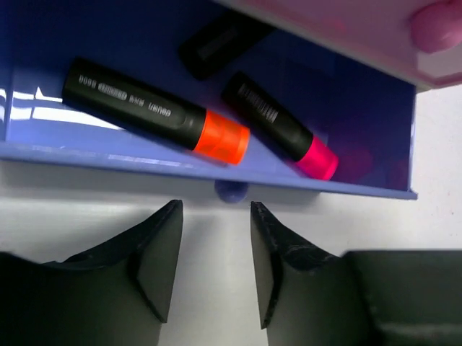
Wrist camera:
Distance from the claw tips to the orange-capped highlighter located at 97,88 is estimated at 8.6 centimeters.
In the gripper's forward direction, the gap from the tips to the orange cap located at 224,140 measures 4.6 centimeters.
The lateral shift required before the jaws line up with the orange cap located at 224,140 is 0.4 centimeters to the right.
